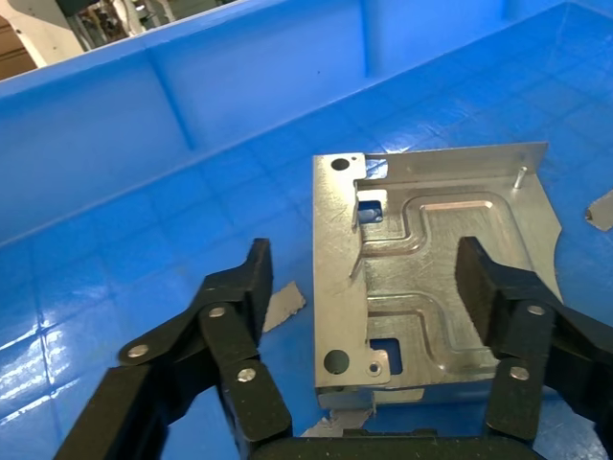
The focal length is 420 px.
viewer distance to pixel (384,81) - 42.0 centimetres
measured distance pixel (201,167) to pixel (55,385) - 19.9 centimetres
pixel (306,187) depth - 33.9 centimetres
estimated depth of pixel (55,385) - 26.1 centimetres
3D dist pixel (306,187) to pixel (65,287) - 19.1 centimetres
pixel (65,287) camera depth - 31.2 centimetres
closer to viewer pixel (195,129) vs pixel (277,343) - pixel (277,343)
pixel (201,167) camera range - 37.7 centimetres
